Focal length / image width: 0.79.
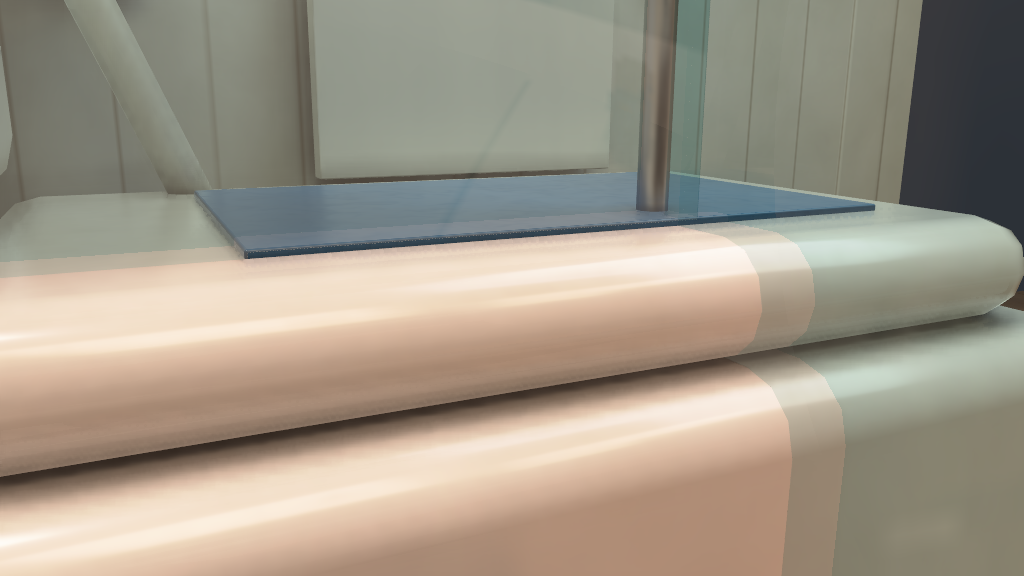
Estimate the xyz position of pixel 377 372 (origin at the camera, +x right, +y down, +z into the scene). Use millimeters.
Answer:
(-75, 47, 456)

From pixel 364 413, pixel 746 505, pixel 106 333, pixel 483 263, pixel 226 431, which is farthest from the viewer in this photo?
pixel 746 505

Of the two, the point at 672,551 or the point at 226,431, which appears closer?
the point at 226,431

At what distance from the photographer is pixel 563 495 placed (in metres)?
0.483

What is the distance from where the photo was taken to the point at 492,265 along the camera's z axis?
50.9cm

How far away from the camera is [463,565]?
459mm

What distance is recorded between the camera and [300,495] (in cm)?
42.7

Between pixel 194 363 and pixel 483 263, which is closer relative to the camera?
pixel 194 363

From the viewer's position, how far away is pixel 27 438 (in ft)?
1.273

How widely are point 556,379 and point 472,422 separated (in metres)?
0.066

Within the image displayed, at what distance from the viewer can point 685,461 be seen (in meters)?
0.520

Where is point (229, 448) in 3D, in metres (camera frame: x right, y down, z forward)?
(-0.156, 0.088, 0.451)

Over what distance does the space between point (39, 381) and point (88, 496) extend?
6.3 cm

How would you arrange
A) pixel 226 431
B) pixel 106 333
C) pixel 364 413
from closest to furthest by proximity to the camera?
pixel 106 333
pixel 226 431
pixel 364 413

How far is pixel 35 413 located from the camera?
384mm

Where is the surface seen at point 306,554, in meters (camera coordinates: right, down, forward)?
(-0.105, 0.137, 0.419)

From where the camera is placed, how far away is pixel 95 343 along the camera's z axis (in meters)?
0.398

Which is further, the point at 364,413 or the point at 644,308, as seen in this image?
the point at 644,308

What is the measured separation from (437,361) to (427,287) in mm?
44

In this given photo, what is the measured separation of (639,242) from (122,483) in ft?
1.160

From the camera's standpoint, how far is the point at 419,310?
18.38 inches

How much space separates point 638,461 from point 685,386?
77mm

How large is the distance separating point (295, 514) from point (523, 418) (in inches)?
5.84
